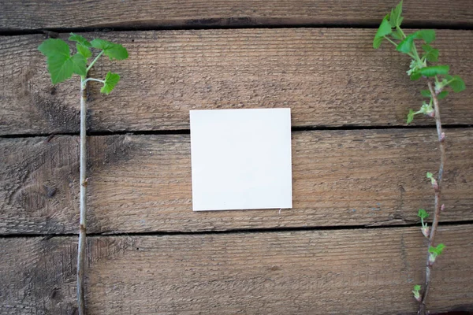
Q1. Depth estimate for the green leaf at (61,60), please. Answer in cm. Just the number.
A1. 40.8

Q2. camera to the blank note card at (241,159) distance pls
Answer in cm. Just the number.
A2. 46.8

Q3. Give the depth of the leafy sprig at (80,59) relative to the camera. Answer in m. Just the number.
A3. 0.414

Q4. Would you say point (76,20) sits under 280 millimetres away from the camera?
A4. nope

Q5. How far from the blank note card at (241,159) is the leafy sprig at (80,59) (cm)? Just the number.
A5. 17.4

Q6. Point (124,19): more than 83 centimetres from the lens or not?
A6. nope

